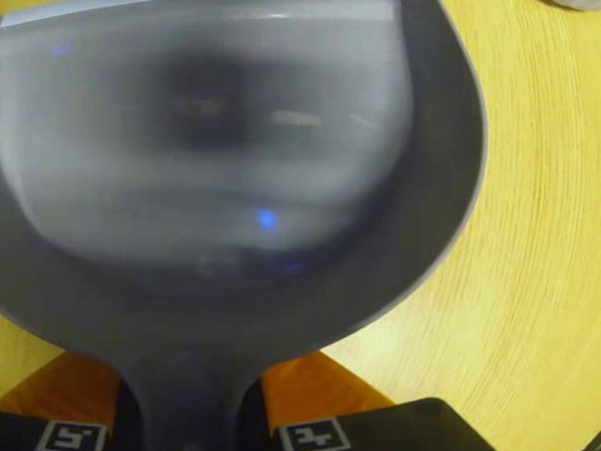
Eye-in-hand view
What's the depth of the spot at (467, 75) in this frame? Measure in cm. I'd say 12.3 cm.
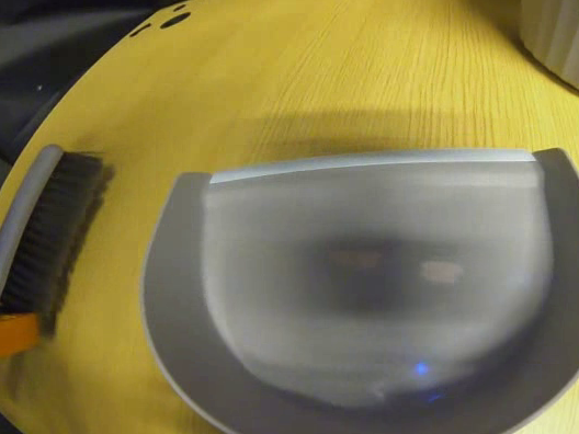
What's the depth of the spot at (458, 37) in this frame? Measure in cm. I'd say 23.0 cm.
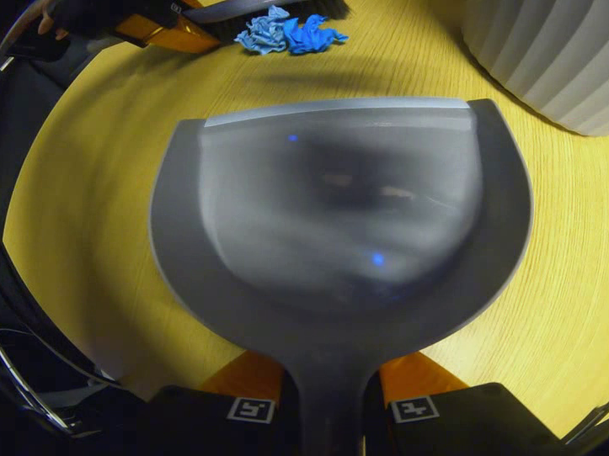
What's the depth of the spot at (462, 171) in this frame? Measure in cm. I'd say 13.9 cm.
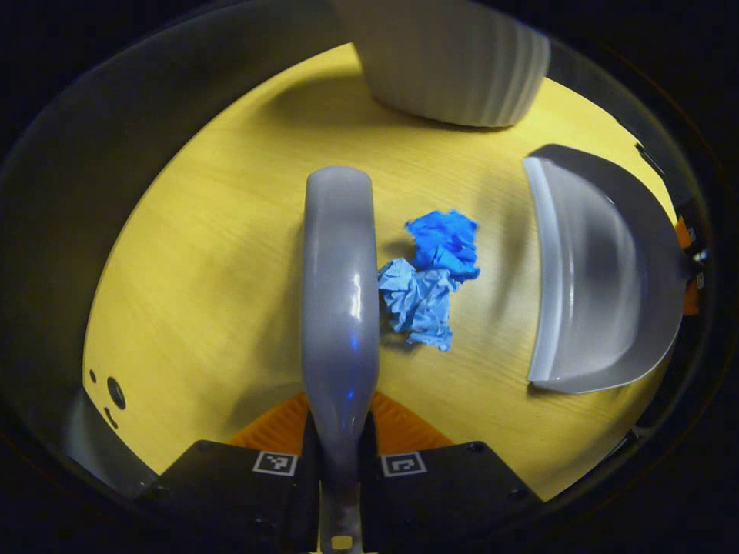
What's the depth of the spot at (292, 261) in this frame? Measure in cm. I'd say 17.6 cm.
